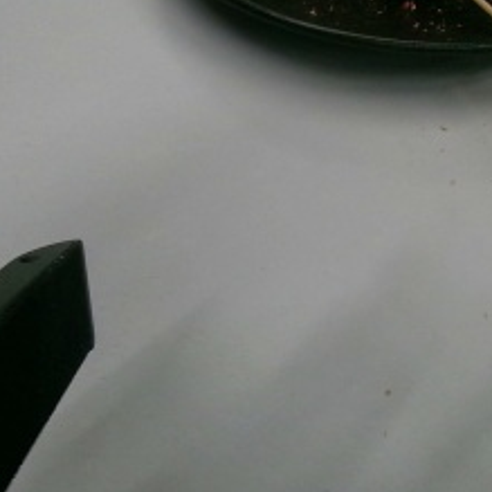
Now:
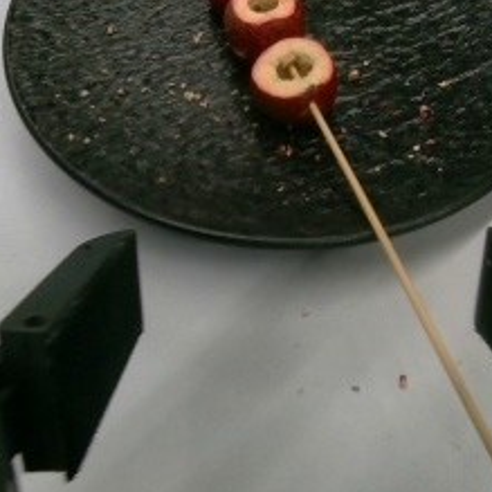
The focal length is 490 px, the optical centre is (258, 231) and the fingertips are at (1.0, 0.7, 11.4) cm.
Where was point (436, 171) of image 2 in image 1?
out of view
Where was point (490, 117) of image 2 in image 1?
out of view
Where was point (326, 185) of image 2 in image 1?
[456, 24]
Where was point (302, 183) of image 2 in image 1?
[433, 23]
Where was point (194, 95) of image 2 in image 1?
out of view
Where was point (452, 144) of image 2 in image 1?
out of view
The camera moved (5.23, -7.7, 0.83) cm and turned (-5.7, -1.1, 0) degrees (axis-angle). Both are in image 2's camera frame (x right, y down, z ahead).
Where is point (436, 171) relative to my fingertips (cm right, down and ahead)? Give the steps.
Match in image 1: out of view, so can't triangulate
Depth by eye ≈ 15.7 cm
Right of the camera = (x - centre x) × depth / focal length = (436 - 258) × 15.7 / 490 = 5.7 cm
Down from the camera = (y - centre y) × depth / focal length = (171 - 231) × 15.7 / 490 = -1.9 cm
Offset = (right, down, depth) - fingertips = (5.7, -1.9, 15.7) - (1.0, 0.7, 11.4) = (4.7, -2.6, 4.3) cm
Between the fingers? no
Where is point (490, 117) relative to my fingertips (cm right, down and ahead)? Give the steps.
Match in image 1: out of view, so can't triangulate
Depth by eye ≈ 16.7 cm
Right of the camera = (x - centre x) × depth / focal length = (490 - 258) × 16.7 / 490 = 7.9 cm
Down from the camera = (y - centre y) × depth / focal length = (117 - 231) × 16.7 / 490 = -3.9 cm
Offset = (right, down, depth) - fingertips = (7.9, -3.9, 16.7) - (1.0, 0.7, 11.4) = (6.9, -4.6, 5.3) cm
Between the fingers? no
